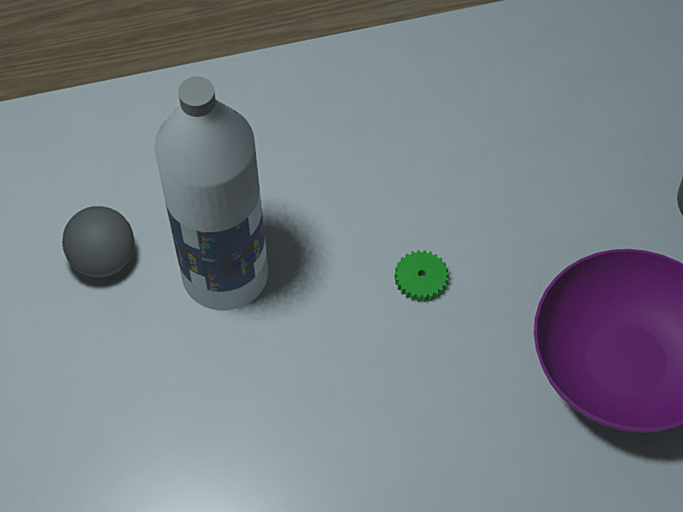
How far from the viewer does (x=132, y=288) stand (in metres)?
1.459

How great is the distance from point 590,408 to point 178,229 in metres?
0.423

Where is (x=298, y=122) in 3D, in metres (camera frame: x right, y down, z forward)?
(-0.046, -0.144, 1.557)

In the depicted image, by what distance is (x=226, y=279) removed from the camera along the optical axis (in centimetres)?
139.0

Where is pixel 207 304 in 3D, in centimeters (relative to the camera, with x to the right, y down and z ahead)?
(-13.4, 4.8, 144.0)

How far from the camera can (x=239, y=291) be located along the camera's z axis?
4.654 ft

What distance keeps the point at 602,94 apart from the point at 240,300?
0.464 m

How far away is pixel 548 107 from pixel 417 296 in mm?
280

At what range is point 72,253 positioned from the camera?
1.418m

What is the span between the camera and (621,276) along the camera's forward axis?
4.694ft

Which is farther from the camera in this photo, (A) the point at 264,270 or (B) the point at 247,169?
(A) the point at 264,270

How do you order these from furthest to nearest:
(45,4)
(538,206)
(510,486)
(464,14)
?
1. (45,4)
2. (464,14)
3. (538,206)
4. (510,486)

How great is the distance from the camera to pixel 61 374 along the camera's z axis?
1.412 metres

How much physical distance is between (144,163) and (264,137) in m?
0.130

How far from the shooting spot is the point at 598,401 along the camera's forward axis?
4.546ft

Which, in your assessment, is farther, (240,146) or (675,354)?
(675,354)

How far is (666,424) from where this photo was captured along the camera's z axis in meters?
1.347
